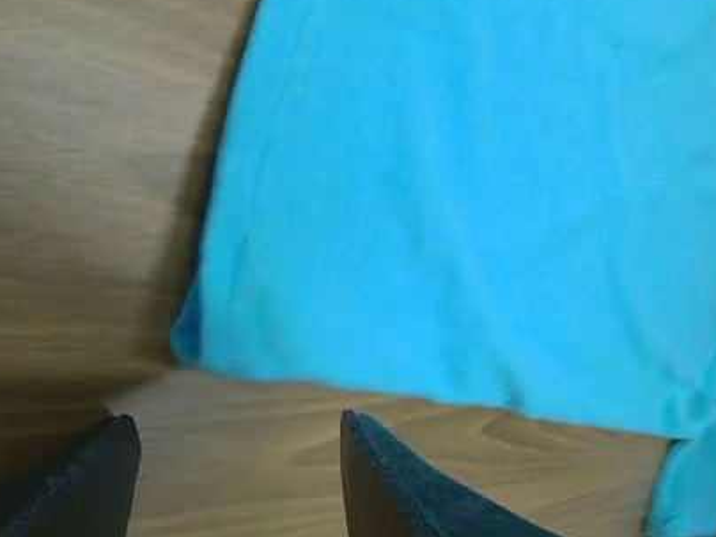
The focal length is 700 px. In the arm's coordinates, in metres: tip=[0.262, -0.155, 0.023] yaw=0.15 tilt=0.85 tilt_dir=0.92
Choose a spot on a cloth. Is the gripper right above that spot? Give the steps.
Cloth: at (516, 165)
Going straight down, the gripper lands at: (192, 405)
Error right in the picture ≈ 0.119 m
Error up in the picture ≈ 0.047 m
Picture right, in the arm's axes = (cos(yaw), sin(yaw)) = (cos(0.15), sin(0.15)) = (0.989, 0.149)
Picture up, in the arm's axes = (-sin(yaw), cos(yaw)) = (-0.149, 0.989)
Move = error right * picture right + error up * picture up = 0.119 * (0.989, 0.149) + 0.047 * (-0.149, 0.989) = (0.111, 0.064) m
Goal = tip + move = (0.262, -0.155) + (0.111, 0.064) = (0.373, -0.091) m
Distance to move = sqrt(0.111^2 + 0.064^2) = 0.128 m
Lined up (within 0.02 m)? 0.128 >= 0.02, so no
